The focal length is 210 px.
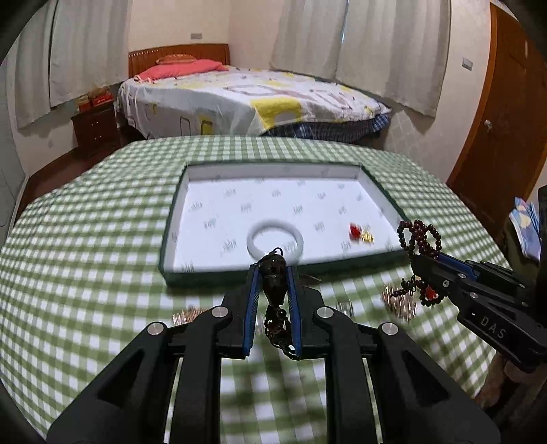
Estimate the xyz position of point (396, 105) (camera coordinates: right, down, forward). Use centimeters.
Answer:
(101.3, -95.1, 132.9)

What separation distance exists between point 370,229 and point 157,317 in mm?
306

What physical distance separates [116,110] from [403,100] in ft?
8.93

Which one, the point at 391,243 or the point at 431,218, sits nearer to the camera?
the point at 391,243

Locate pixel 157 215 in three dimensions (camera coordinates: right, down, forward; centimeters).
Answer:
(-17.1, -0.8, 27.7)

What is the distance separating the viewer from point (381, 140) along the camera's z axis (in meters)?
1.59

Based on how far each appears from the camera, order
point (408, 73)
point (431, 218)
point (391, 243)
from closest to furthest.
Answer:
point (391, 243)
point (431, 218)
point (408, 73)

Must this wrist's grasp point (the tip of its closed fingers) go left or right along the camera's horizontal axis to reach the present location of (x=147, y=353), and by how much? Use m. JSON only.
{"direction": "left", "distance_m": 0.041}

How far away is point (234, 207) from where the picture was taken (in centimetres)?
30.4

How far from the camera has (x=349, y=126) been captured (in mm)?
1030

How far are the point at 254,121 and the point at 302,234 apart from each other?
1.371ft

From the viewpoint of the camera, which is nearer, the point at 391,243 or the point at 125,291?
the point at 125,291

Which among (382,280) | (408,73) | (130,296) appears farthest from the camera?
(408,73)

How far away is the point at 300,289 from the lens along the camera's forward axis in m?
0.09

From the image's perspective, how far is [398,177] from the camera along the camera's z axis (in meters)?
0.46

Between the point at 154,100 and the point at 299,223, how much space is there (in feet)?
3.95

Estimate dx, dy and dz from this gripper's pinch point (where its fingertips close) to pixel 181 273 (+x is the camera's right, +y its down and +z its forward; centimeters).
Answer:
(-8.7, 1.5, 5.1)

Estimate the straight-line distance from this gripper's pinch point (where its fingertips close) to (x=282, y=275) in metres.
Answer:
0.02

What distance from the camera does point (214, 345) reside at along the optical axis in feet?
0.20

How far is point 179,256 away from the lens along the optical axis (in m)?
0.23

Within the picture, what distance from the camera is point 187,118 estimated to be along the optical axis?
75.7cm

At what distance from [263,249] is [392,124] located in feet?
5.87

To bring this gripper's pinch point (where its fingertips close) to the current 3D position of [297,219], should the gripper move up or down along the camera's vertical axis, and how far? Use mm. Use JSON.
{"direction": "up", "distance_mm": 37}

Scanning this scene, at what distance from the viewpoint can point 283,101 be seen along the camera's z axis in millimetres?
620

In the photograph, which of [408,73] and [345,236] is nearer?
[345,236]

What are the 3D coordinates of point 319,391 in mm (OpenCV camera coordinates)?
(41, 152, 137)

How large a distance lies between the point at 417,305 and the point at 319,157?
399mm
